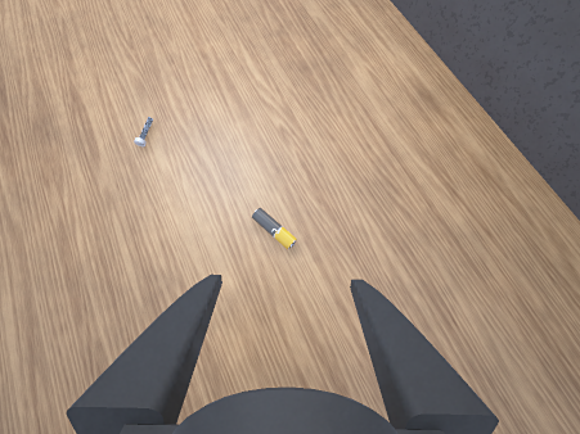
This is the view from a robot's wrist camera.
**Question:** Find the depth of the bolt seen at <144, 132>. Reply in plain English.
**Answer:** The bolt seen at <144, 132> appears at a camera distance of 28.6 cm.

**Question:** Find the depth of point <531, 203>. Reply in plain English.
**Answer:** Point <531, 203> appears at a camera distance of 28.2 cm.

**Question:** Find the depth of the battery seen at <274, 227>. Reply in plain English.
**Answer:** The battery seen at <274, 227> appears at a camera distance of 25.1 cm.

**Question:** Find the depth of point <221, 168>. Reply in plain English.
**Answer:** Point <221, 168> appears at a camera distance of 28.4 cm.

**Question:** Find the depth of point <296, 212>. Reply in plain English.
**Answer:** Point <296, 212> appears at a camera distance of 27.1 cm.

